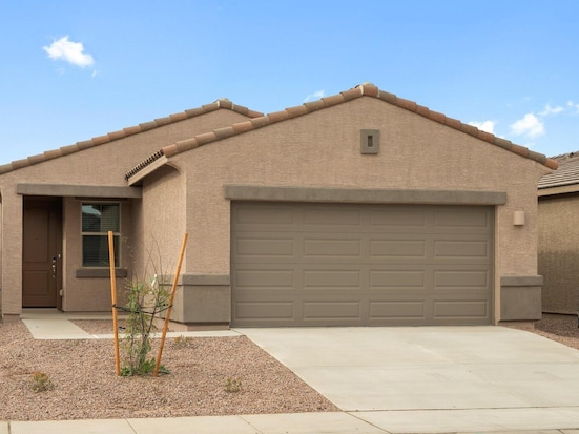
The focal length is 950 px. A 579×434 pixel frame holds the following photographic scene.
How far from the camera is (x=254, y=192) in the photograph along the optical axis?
53.2 ft

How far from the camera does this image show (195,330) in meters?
15.9

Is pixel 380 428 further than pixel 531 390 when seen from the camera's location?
No

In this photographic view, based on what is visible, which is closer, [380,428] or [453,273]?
[380,428]

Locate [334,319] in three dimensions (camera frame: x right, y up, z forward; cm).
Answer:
(80, -182, 1682)

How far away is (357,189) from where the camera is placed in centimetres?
1676

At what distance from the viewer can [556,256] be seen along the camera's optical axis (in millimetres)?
22629

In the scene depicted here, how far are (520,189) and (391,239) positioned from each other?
2.63 meters

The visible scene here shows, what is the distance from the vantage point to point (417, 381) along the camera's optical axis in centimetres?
1259

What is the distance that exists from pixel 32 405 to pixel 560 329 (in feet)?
41.7

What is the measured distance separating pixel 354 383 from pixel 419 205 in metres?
5.65

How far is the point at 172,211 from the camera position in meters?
17.0

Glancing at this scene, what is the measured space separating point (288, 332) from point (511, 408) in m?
5.19

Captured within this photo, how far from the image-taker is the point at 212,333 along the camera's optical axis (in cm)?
1552

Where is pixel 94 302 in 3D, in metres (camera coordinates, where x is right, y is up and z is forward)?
(-4.33, -1.89, 20.96)

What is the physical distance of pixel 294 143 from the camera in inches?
652

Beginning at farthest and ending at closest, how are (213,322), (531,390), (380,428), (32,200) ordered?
(32,200) → (213,322) → (531,390) → (380,428)

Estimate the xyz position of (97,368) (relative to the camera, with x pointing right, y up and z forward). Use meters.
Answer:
(-2.56, -2.02, 12.61)

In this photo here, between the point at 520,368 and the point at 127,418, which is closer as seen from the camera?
the point at 127,418

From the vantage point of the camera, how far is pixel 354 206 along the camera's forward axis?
669 inches

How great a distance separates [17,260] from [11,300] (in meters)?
0.82

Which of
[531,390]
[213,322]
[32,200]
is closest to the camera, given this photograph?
[531,390]

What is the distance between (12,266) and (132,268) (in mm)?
2726
